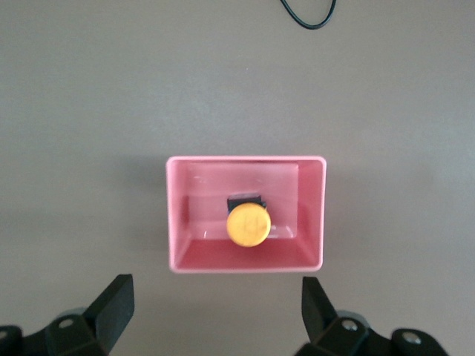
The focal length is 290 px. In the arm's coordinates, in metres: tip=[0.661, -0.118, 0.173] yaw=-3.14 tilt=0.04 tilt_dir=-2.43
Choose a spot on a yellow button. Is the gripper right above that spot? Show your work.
Yellow button: pixel (248, 225)
Going straight down, the gripper lands at: (224, 216)
Gap right in the image ≈ 0.023 m
Gap up in the image ≈ 0.009 m, after correcting for the viewing angle (in raw pixels, the point is below the landing spot)
Image right, in the arm's axes = (cos(yaw), sin(yaw)) = (cos(-3.14), sin(-3.14)) = (-1.000, -0.002)
Image up, in the arm's axes = (-sin(yaw), cos(yaw)) = (0.002, -1.000)
Move = gap right × image right + gap up × image up = 0.023 × (-1.000, -0.002) + 0.009 × (0.002, -1.000) = (-0.023, -0.009) m
Goal = tip + move = (0.661, -0.118) + (-0.023, -0.009) = (0.638, -0.127) m
Length of the move = √((-0.023)² + (-0.009)²) = 0.025 m
Lined up (within 0.02 m)? 0.025 ≥ 0.02, so no
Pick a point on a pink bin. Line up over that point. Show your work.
Pink bin: pixel (289, 182)
Going straight down, the gripper lands at: (224, 216)
Gap right in the image ≈ 0.077 m
Gap up in the image ≈ 0.040 m
Image right, in the arm's axes = (cos(yaw), sin(yaw)) = (cos(-3.14), sin(-3.14)) = (-1.000, -0.002)
Image up, in the arm's axes = (-sin(yaw), cos(yaw)) = (0.002, -1.000)
Move = gap right × image right + gap up × image up = 0.077 × (-1.000, -0.002) + 0.040 × (0.002, -1.000) = (-0.077, -0.040) m
Goal = tip + move = (0.661, -0.118) + (-0.077, -0.040) = (0.584, -0.158) m
Length of the move = √((-0.077)² + (-0.040)²) = 0.087 m
Already lined up (within 0.02 m)? 0.087 ≥ 0.02, so no
